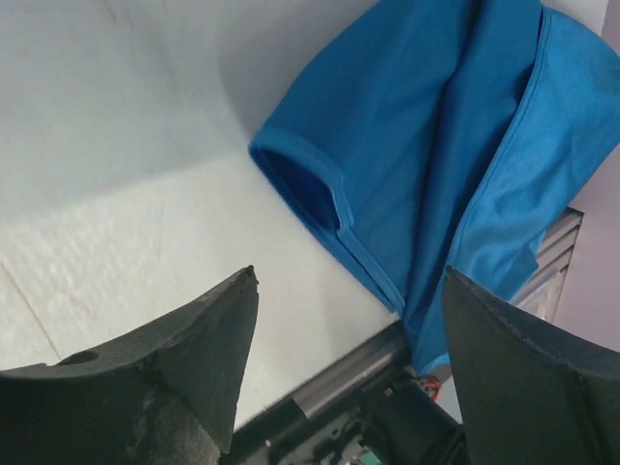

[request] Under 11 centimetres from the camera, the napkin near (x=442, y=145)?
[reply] No
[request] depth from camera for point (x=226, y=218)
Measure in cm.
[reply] 20.1 centimetres
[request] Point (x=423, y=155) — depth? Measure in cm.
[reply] 25.8 centimetres
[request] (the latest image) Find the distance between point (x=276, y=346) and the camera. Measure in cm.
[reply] 25.7 centimetres
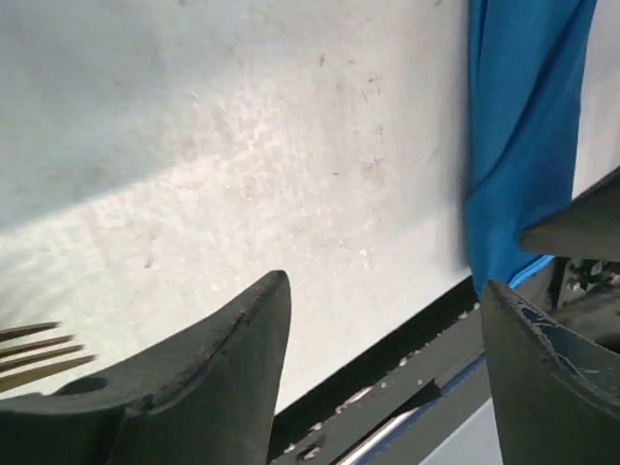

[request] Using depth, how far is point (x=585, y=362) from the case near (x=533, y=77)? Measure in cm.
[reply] 19.6 centimetres
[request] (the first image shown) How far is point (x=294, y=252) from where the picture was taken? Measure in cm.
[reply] 23.4 centimetres
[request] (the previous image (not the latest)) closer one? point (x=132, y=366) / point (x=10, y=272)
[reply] Point (x=132, y=366)
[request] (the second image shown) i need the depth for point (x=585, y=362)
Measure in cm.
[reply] 8.1 centimetres
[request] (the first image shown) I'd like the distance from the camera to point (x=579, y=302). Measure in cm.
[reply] 49.9 centimetres
